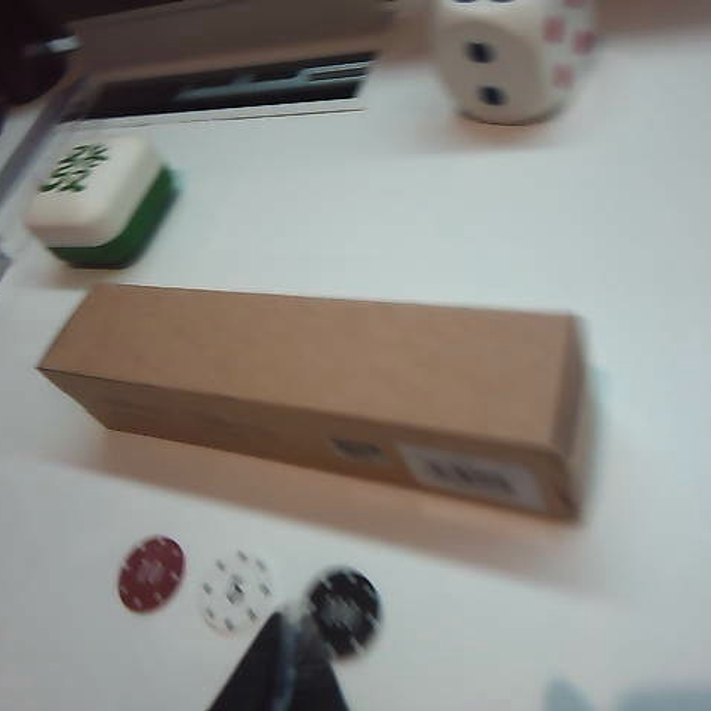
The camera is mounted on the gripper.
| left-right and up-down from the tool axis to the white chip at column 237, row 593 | Left 5.2 cm / down 19.6 cm. |
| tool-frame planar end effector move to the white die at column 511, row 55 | Right 9.9 cm / up 1.9 cm. |
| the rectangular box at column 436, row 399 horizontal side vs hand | Right. |
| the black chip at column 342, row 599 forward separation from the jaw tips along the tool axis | 14.8 cm. |
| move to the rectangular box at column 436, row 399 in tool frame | Right 4.0 cm / down 8.3 cm / forward 17.0 cm. |
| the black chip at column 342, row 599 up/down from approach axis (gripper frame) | Down 18.2 cm. |
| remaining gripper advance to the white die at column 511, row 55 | 39.7 cm. |
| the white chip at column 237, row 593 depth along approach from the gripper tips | 16.1 cm. |
